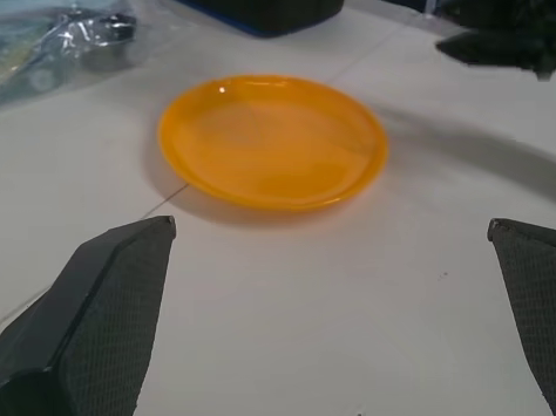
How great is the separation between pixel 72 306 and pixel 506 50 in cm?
37.0

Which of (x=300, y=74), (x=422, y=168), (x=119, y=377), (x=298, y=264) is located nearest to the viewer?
(x=119, y=377)

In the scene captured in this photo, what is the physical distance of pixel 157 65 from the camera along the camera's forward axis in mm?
511

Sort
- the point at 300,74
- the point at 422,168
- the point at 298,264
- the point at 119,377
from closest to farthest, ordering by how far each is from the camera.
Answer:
the point at 119,377
the point at 298,264
the point at 422,168
the point at 300,74

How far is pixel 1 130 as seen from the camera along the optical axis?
0.40 m

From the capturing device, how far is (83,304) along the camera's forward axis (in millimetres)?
65

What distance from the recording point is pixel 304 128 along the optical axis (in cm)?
43.3

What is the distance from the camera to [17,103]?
433 millimetres

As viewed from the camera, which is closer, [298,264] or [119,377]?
[119,377]

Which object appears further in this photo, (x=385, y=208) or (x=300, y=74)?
(x=300, y=74)

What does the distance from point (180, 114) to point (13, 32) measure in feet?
0.54

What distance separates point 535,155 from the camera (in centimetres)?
44.4

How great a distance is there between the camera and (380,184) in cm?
39.3

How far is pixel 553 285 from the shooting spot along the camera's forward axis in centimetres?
7.8

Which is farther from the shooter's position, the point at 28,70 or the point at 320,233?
the point at 28,70

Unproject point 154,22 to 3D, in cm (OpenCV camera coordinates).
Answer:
(-13.5, -20.3, 50.3)

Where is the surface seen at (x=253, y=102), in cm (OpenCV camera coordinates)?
(-2.4, -10.5, 45.8)

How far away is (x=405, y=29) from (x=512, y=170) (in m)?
0.34

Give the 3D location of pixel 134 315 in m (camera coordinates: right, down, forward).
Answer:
(-0.024, 0.018, 0.080)

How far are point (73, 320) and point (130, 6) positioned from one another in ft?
1.59

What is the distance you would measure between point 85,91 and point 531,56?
0.40 meters

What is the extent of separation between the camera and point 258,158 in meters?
0.39

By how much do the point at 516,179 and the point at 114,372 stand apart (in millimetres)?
422
